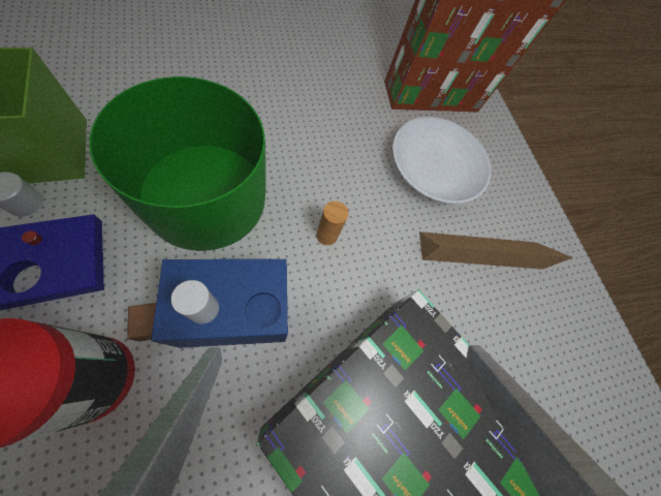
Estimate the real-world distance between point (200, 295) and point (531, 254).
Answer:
33.2 centimeters
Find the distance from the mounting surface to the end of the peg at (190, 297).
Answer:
3.9 centimeters
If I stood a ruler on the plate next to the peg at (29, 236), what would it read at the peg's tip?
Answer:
0.7 centimeters
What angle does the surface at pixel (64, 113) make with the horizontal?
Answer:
90°
